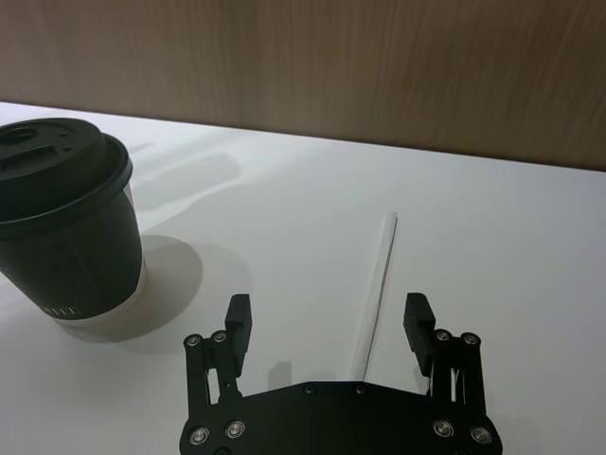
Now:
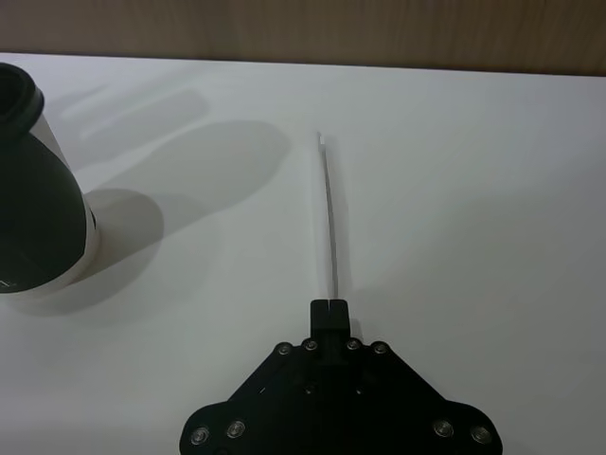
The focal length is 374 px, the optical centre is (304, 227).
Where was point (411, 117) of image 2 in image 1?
[415, 191]
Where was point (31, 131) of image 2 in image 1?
[124, 190]
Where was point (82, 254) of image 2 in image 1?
[135, 290]
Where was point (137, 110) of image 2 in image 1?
[178, 167]
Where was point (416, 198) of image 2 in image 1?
[419, 262]
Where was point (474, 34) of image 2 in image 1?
[469, 126]
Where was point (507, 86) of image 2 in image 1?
[496, 170]
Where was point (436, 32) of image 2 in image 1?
[438, 122]
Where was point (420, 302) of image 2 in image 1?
hidden
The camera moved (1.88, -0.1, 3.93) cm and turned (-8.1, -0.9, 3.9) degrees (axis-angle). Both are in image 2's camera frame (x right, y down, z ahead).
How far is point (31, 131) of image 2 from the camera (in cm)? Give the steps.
Match in image 1: (124, 190)
Lens distortion: small
Without the rotation = (124, 190) rotated by (8.1, 0.9, -3.9) degrees = (123, 148)
Parallax in x = 123 − 31 = 92 px
Pixels from centre = 123 − 304 = -181 px
Depth = (focal length × move right − pixels from centre × move ahead) / parallax = (374 × 1.88 − (-181) × 3.93) / 92 = (703.12 − (-711.33)) / 92 = 1414.45 / 92 = 15.4 cm
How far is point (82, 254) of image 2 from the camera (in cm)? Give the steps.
Match in image 1: (135, 290)
Lens distortion: small
Without the rotation = (135, 290) rotated by (8.1, 0.9, -3.9) degrees = (147, 247)
Parallax in x = 147 − 82 = 65 px
Pixels from centre = 147 − 304 = -157 px
Depth = (focal length × move right − pixels from centre × move ahead) / parallax = (374 × 1.88 − (-157) × 3.93) / 65 = (703.12 − (-617.01)) / 65 = 1320.13 / 65 = 20.3 cm
